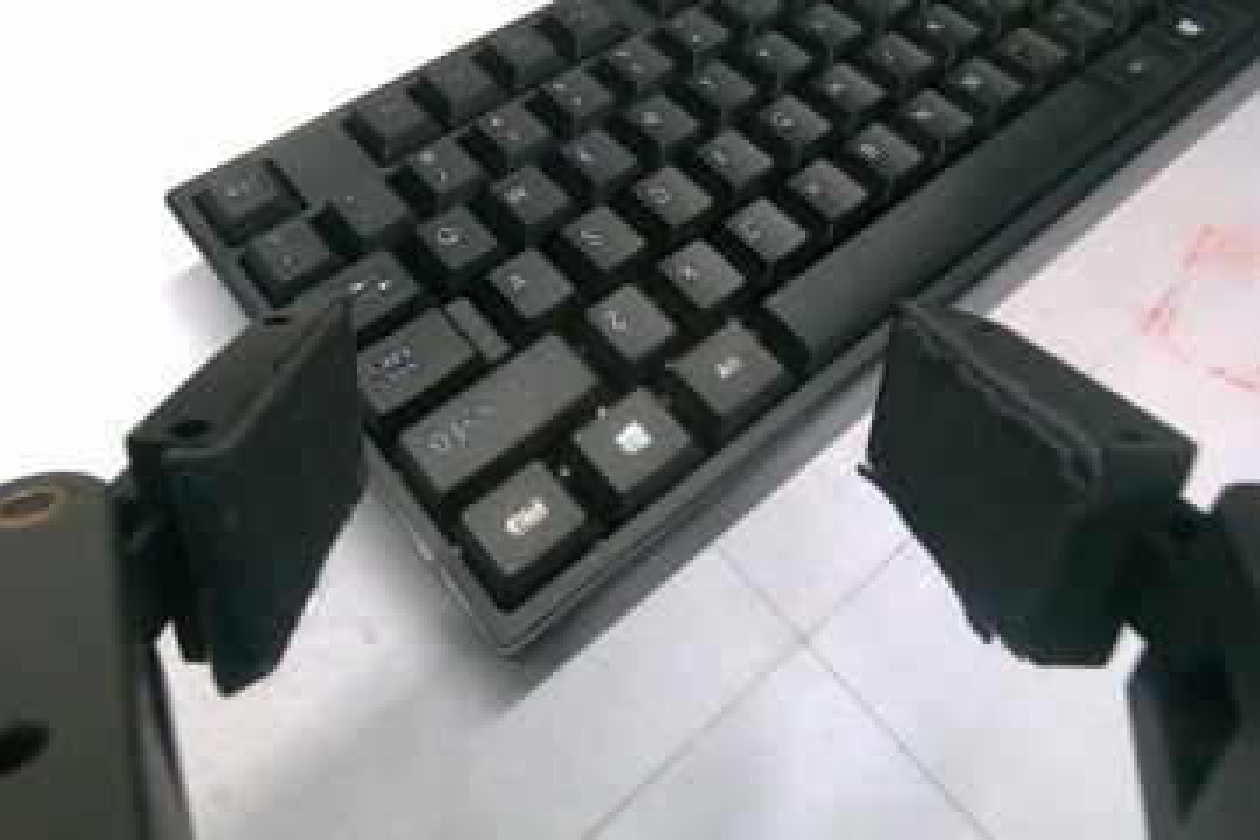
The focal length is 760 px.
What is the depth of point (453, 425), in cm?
13.6
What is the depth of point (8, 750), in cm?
5.1
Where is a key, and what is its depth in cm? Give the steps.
Location: (467, 446)
Endpoints: (411, 483), (584, 365)
Apparent span = √((584 − 411)² + (483 − 365)²) = 209 px
Real span ≈ 3.8 cm
Depth = focal length × real span ÷ apparent span = 760 × 3.8 ÷ 209 = 13.8 cm
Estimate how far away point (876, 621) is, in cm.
13.6
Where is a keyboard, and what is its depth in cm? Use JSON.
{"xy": [624, 215], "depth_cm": 16.5}
